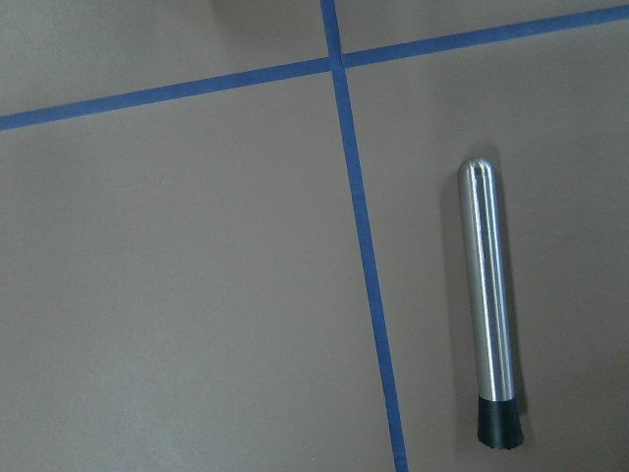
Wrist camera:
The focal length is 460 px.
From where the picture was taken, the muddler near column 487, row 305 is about 32.6 cm away.
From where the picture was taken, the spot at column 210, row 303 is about 34.7 cm away.
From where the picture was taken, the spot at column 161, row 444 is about 36.0 cm away.
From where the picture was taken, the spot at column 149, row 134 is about 33.3 cm away.
